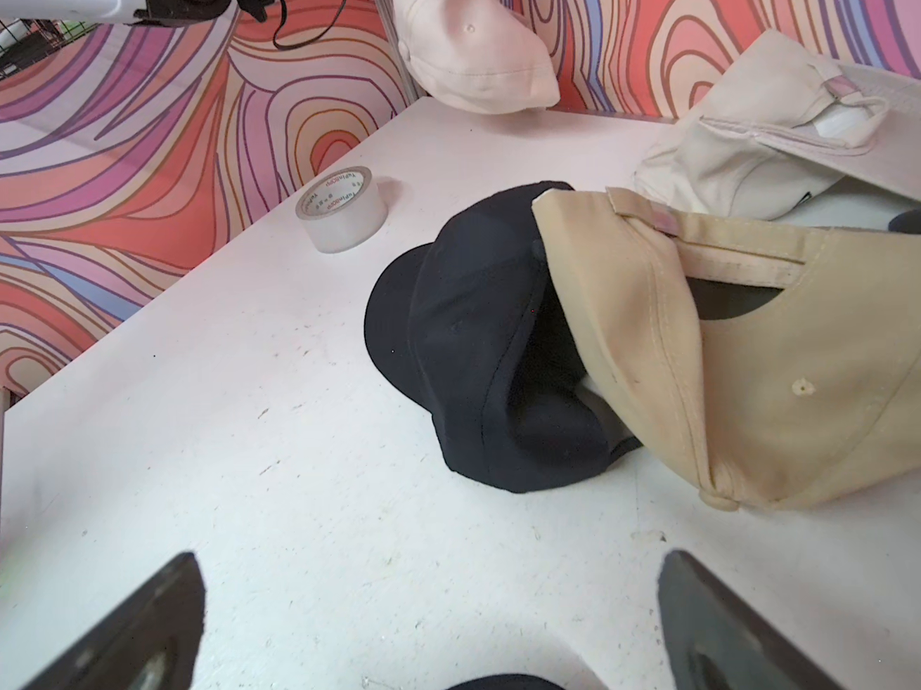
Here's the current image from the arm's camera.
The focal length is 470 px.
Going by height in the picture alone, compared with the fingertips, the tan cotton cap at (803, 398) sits higher.
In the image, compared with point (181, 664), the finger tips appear higher.
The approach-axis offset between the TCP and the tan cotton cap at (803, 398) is 123 mm.
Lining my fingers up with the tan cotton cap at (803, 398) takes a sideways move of 174 mm to the right.
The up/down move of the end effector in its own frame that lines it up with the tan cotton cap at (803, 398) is 49 mm down.
